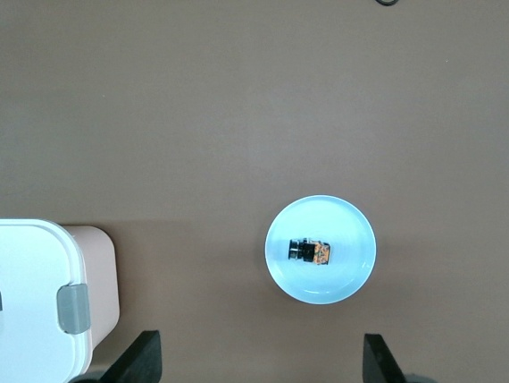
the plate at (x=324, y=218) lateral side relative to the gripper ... Right
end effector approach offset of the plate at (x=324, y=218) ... 42.6 centimeters
